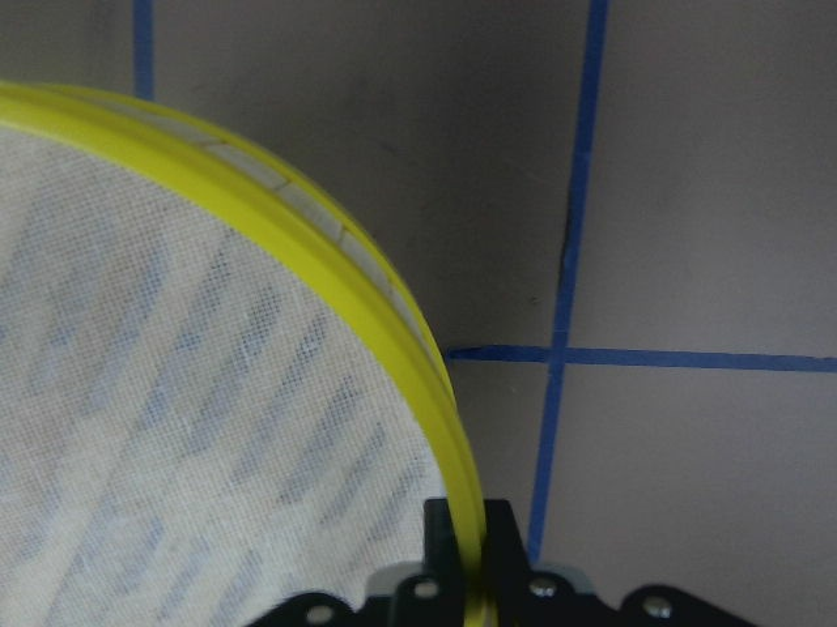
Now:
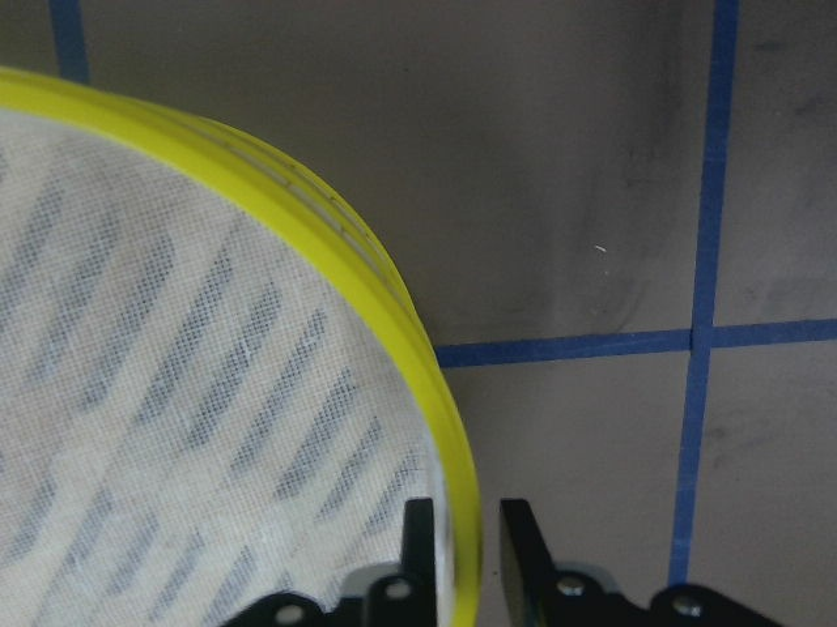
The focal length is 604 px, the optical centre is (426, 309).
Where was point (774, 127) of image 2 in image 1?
hidden
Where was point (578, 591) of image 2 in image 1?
on the gripper
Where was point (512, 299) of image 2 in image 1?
out of view
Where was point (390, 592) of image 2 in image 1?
on the gripper
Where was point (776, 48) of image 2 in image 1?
hidden
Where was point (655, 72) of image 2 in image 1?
hidden
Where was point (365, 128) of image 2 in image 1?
out of view
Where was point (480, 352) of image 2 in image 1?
out of view
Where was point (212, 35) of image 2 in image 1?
out of view
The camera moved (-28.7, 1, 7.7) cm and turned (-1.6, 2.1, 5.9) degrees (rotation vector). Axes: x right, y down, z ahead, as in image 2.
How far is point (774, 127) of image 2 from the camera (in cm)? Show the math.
Match in image 1: hidden, so can't triangulate
Depth by eye ≈ 24.4 cm
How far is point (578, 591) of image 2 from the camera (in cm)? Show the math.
Match in image 1: it moves with the camera, so can't triangulate
Depth by eye ≈ 11.1 cm
